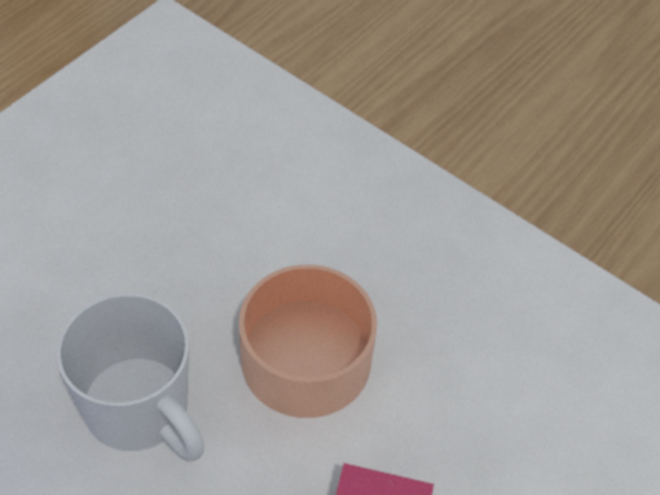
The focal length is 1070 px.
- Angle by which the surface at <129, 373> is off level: 0 degrees
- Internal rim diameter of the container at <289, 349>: 7.5 cm
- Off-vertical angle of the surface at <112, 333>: 4 degrees
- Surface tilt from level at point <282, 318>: 0 degrees
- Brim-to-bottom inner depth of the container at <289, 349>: 3.6 cm
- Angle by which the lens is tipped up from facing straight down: 36 degrees
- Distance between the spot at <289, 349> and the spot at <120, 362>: 10.4 cm
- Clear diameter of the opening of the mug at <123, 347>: 6.8 cm
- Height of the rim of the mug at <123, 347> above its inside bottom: 6.4 cm
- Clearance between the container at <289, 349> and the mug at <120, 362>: 3.2 cm
